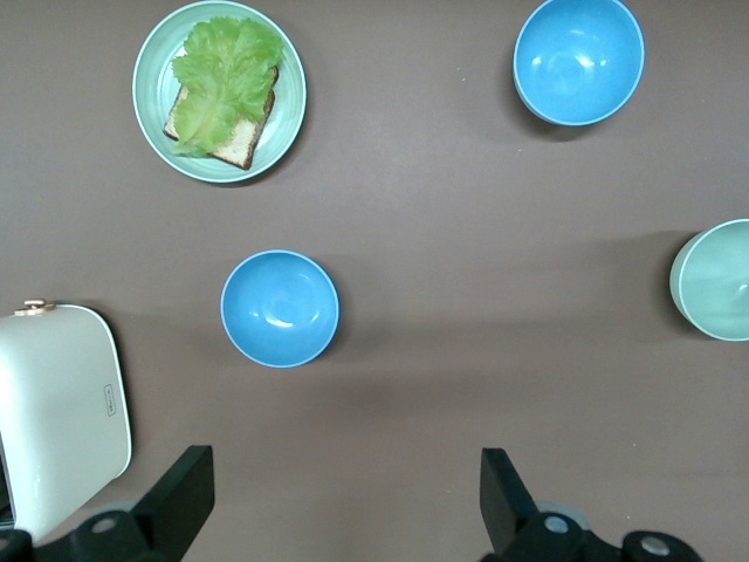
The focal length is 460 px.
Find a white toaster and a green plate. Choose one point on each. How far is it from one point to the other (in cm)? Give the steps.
White toaster: pixel (66, 445), depth ≈ 47.3 cm
Green plate: pixel (155, 82), depth ≈ 52.9 cm
Gap across the image ≈ 41.2 cm
Depth gap = 52.9 − 47.3 = 5.6 cm
Straight-line distance = √(gap across the image² + depth gap²) = √(41.2² + 5.6²) = 41.6 cm
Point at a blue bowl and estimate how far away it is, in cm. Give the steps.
Pixel: (578, 63)
Edges: (514, 62), (644, 62)
Span in the image = 644 − 514 = 130 px
Real span ≈ 13.2 cm
Depth = focal length × real span ÷ span in the image = 460 × 13.2 ÷ 130 = 46.7 cm
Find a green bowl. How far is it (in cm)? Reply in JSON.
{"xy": [710, 266], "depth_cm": 52.8}
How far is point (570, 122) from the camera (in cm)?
49.7
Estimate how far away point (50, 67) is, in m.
0.54
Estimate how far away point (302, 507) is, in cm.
59.7
